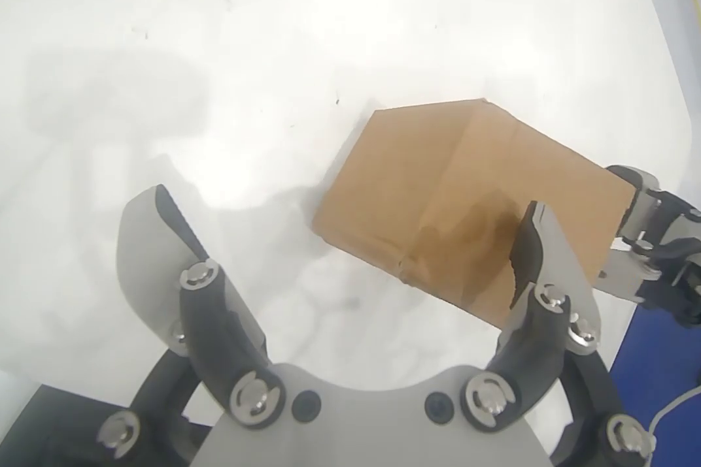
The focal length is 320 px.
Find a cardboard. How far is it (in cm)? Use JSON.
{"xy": [429, 198], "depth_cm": 11.6}
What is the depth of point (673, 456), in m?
0.390
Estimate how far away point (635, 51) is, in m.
0.371
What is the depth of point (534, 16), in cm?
26.7
